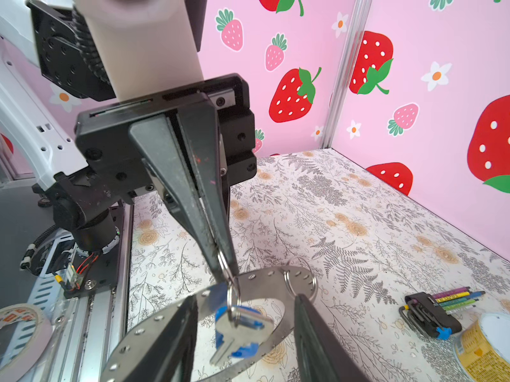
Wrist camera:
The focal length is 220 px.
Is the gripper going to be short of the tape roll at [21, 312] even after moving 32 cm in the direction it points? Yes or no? no
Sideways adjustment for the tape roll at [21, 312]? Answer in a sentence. The horizontal offset in the image from the tool tip to the tape roll at [21, 312] is 0.302 m left.
